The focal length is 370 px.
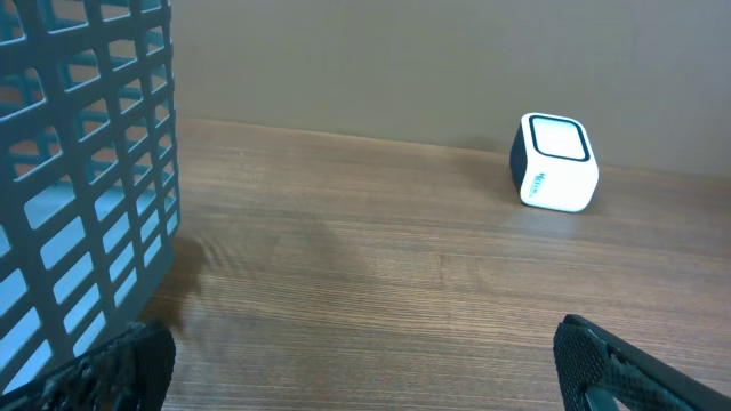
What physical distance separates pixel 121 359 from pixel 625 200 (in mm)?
614

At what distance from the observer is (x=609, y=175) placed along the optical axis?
23.09 inches

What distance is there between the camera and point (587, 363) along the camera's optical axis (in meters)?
0.079

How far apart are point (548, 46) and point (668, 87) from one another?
0.202 m

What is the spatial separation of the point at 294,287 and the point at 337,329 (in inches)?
2.27

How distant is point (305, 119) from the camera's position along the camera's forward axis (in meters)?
0.606

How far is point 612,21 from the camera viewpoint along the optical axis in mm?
506

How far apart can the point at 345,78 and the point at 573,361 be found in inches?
21.32

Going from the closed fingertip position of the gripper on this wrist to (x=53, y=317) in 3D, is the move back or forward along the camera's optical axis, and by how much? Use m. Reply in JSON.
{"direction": "forward", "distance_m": 0.074}

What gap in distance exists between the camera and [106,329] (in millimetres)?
222

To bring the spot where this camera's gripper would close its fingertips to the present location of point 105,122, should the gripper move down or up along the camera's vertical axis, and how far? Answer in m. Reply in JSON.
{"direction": "up", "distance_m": 0.078}

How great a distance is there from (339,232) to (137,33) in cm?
24.8

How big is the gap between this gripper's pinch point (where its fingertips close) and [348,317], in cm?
21.5

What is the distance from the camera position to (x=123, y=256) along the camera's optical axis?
0.772 feet

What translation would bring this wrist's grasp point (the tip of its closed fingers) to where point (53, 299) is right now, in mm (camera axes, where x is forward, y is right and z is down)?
(72, -142, 9)

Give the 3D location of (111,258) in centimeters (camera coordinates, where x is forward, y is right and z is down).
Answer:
(21.1, -14.6, 3.0)

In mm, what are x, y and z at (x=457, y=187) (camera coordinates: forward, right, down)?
(500, 123, -25)

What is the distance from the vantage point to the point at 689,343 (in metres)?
0.317

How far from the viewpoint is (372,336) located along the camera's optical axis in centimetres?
29.0

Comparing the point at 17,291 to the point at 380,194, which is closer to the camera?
the point at 17,291

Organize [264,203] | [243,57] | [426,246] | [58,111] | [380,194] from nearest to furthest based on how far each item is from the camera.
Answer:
1. [58,111]
2. [426,246]
3. [264,203]
4. [380,194]
5. [243,57]

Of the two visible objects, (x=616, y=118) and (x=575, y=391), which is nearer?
(x=575, y=391)

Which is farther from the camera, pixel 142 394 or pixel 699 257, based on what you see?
pixel 699 257

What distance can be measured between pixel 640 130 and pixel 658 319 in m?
0.383

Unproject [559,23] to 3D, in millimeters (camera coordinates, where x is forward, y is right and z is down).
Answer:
(511, 268, -255)

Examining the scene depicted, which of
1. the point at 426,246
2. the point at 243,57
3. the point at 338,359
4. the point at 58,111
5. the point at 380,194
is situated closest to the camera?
the point at 58,111

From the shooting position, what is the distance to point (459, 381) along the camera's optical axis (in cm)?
26.5
